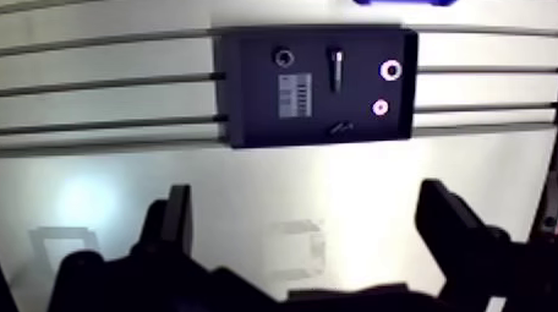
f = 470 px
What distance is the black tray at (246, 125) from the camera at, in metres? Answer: Estimated at 0.529 metres.
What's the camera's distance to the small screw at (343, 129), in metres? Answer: Depth: 0.542 metres.
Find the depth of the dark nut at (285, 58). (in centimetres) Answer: 49.7 centimetres from the camera.
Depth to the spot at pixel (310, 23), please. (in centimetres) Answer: I'd say 49.5 centimetres.
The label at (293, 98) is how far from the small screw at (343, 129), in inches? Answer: My estimate is 2.8 inches.
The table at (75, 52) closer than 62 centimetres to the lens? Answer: Yes.
